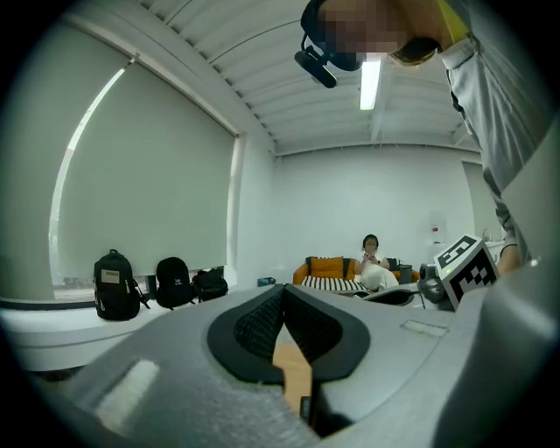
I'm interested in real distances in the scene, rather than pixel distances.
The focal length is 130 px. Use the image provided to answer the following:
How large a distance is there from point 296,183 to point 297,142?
90.9cm

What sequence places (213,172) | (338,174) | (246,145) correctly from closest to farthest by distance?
(213,172)
(246,145)
(338,174)

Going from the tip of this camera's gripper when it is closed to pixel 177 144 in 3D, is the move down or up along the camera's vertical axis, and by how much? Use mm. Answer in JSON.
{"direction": "up", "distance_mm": 850}

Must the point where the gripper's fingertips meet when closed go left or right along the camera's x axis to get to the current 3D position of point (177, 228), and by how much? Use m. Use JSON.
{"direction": "left", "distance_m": 1.048}

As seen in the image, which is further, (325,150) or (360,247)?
(325,150)

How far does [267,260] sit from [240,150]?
6.303 ft

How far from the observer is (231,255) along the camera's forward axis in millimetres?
1691

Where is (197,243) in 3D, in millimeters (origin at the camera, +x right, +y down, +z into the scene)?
(-939, 249, 1305)

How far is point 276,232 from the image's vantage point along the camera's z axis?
2.646 meters

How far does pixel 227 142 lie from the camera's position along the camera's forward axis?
1735 mm

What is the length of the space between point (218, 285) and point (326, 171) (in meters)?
2.521

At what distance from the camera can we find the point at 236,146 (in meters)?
1.907

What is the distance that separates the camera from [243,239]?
179.9cm

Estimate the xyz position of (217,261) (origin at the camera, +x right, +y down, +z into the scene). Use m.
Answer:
(-0.821, 0.506, 1.537)

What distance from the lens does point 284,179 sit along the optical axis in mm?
2714

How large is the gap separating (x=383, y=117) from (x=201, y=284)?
3435 millimetres

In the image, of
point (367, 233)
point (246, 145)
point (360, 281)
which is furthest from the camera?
point (367, 233)

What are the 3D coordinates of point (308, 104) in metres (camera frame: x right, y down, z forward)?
(0.390, -1.773, 1.613)

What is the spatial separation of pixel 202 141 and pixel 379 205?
2.831 metres

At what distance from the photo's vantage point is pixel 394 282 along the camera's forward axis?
112.1 centimetres

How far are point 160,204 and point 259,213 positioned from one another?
1434mm

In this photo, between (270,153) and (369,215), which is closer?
(369,215)

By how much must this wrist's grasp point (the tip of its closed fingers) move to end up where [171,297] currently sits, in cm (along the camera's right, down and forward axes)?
(-93.8, 58.6, 72.3)

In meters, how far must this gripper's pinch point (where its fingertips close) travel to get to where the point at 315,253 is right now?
2.358

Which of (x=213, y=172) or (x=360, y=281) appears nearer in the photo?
(x=213, y=172)

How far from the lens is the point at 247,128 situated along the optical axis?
1818mm

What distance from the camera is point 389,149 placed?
1971 millimetres
